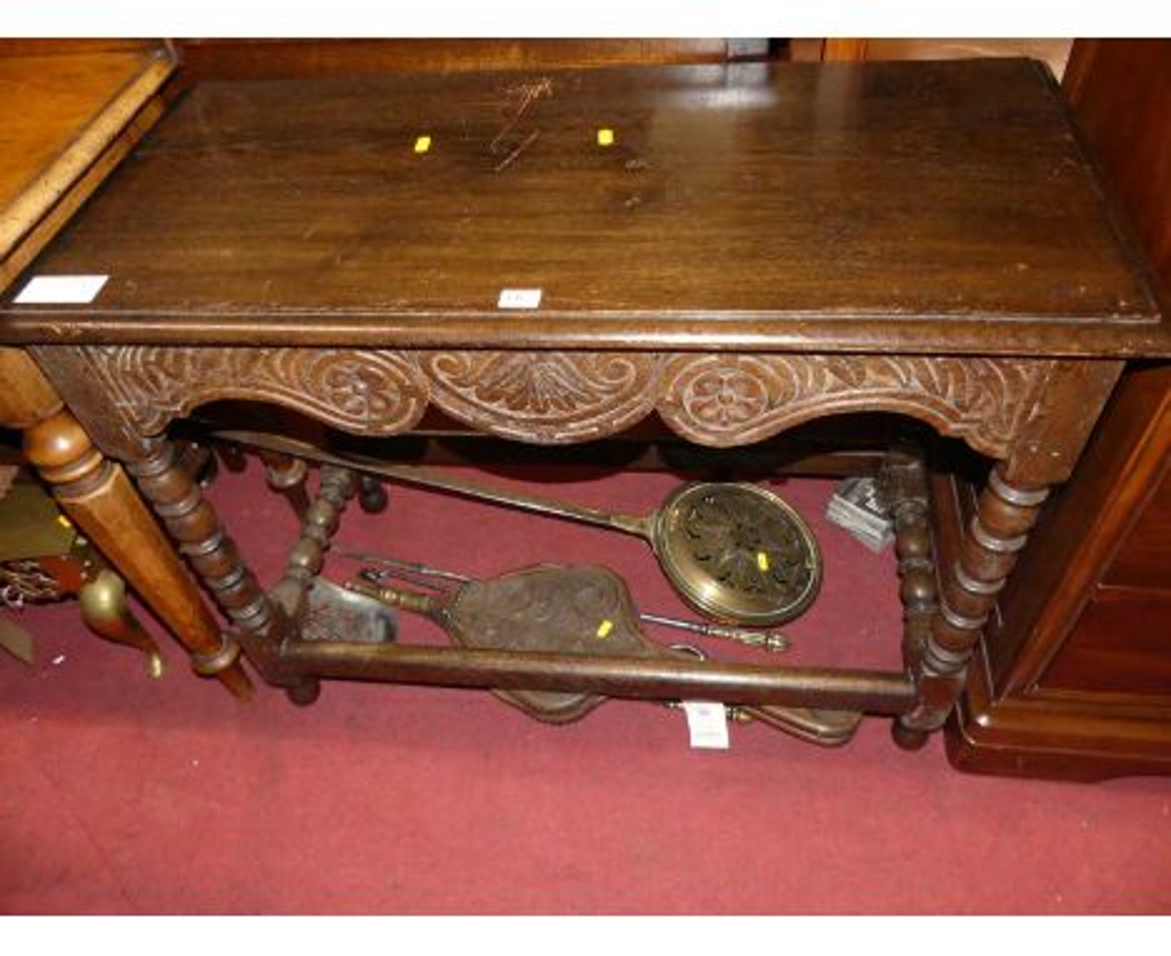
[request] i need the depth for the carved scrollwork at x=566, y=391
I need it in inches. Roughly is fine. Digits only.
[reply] 41
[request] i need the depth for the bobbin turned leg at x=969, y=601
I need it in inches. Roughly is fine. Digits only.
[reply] 48
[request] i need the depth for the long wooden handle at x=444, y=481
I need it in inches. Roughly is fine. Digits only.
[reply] 63
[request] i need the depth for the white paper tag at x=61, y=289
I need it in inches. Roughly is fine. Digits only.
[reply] 41
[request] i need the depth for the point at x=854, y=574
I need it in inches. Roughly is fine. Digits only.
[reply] 65
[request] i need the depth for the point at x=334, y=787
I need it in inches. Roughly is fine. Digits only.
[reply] 58
